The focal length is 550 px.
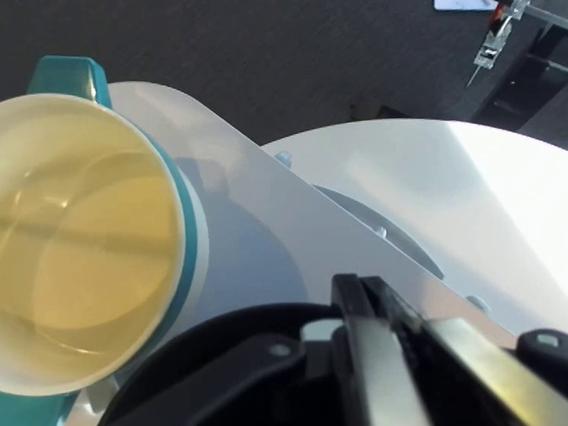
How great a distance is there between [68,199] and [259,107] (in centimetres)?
131.2

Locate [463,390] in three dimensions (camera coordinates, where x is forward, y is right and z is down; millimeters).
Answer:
(109, 35, 35)

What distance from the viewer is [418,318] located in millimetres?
140

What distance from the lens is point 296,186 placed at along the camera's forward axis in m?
0.302

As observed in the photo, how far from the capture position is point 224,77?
1588 mm

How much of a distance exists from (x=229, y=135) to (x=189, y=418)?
0.766ft

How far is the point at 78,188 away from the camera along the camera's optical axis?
0.285 metres

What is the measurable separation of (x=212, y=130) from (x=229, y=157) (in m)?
0.018

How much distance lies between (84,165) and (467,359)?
0.732ft

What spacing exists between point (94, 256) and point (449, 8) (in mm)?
1512

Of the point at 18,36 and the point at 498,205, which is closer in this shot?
the point at 498,205

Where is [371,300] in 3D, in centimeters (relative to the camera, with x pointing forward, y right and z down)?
(16.5, 2.6, 2.6)

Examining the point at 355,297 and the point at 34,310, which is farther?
the point at 34,310

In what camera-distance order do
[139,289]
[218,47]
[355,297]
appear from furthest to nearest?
[218,47]
[139,289]
[355,297]

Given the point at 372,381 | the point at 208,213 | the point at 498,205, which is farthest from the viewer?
the point at 498,205

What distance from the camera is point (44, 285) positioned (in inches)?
11.04

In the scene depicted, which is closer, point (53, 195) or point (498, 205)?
point (53, 195)

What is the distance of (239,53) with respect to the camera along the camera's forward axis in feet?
5.238

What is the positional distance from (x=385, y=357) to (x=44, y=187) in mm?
231

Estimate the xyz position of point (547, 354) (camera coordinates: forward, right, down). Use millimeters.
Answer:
(120, 57, 31)

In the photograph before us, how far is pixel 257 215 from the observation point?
301mm

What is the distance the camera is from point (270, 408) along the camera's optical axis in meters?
0.111

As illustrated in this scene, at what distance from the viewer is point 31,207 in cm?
28.4
